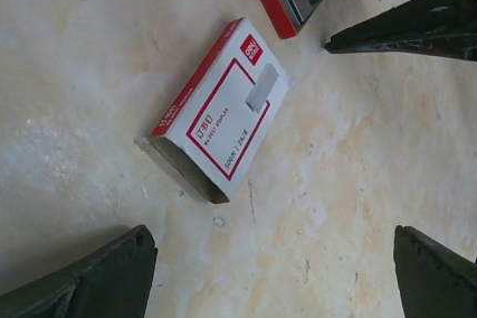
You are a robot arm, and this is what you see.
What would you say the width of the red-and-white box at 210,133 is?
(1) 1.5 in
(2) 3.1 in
1

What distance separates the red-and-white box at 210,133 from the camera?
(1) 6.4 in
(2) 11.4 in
1

